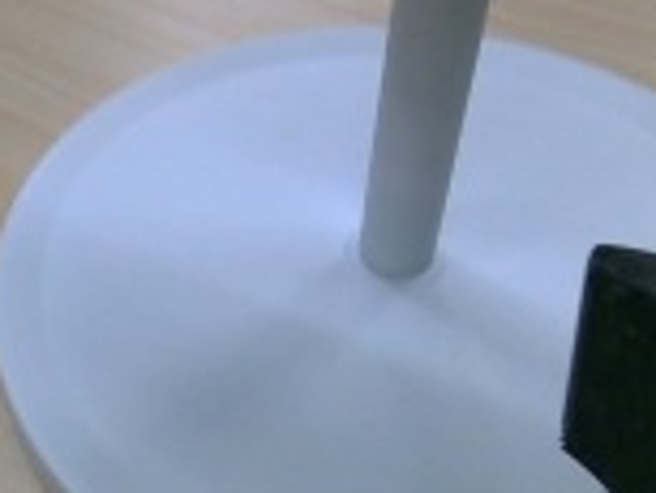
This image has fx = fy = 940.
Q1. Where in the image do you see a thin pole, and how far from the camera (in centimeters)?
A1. (x=443, y=49), 19.8 cm

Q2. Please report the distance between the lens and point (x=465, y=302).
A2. Around 23.7 cm

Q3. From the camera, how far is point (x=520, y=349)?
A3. Around 22.8 cm

